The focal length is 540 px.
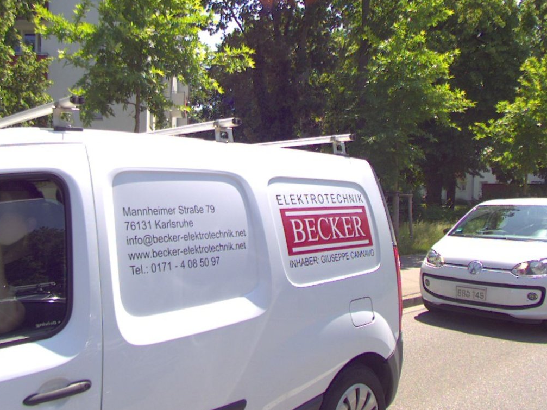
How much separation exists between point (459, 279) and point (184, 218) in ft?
17.4

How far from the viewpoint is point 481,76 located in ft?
81.7

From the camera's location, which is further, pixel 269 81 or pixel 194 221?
pixel 269 81

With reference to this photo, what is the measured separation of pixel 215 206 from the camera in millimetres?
2368

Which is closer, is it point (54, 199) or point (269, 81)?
point (54, 199)

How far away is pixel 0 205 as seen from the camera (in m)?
1.75

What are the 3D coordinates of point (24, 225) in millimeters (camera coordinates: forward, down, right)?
(1907, 76, -933)

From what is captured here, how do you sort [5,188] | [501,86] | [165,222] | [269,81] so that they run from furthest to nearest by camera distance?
[501,86]
[269,81]
[165,222]
[5,188]

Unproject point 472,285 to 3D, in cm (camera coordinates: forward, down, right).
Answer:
(671, 89, 227)

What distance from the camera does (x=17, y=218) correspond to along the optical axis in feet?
6.08

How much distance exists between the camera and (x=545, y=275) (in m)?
6.38

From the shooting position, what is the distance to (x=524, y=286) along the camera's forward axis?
6.39 m

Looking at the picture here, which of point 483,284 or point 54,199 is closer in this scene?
point 54,199

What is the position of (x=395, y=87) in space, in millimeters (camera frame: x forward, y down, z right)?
(14219, -2875, 3021)

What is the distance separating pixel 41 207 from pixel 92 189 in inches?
7.7

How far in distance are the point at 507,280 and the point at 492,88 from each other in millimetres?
21080

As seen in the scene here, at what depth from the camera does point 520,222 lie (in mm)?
8532

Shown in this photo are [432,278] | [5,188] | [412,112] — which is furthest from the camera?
[412,112]

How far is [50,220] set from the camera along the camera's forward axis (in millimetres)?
1900

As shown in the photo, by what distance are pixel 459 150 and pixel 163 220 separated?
25.8 m

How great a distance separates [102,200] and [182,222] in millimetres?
404

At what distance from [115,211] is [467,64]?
87.2 ft

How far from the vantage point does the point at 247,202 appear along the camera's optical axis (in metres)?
2.55
